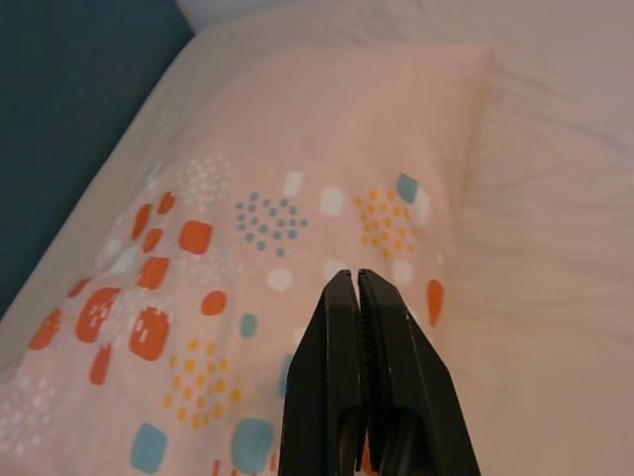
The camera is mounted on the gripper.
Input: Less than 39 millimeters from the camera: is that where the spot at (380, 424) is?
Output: No.
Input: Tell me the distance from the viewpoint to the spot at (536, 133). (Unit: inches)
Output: About 17.4 inches from the camera.
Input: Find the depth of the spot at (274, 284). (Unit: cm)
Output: Around 28.0 centimeters.
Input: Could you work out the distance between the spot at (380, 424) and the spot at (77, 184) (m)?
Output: Roughly 0.757 meters in a straight line.
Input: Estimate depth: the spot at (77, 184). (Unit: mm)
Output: It's roughly 687 millimeters from the lens.
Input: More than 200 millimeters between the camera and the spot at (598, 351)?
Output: Yes.
